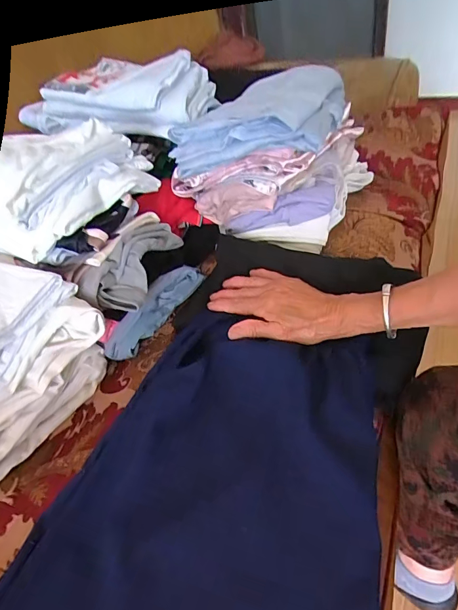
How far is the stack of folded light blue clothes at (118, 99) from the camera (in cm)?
67.4
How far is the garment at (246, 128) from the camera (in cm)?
62.0
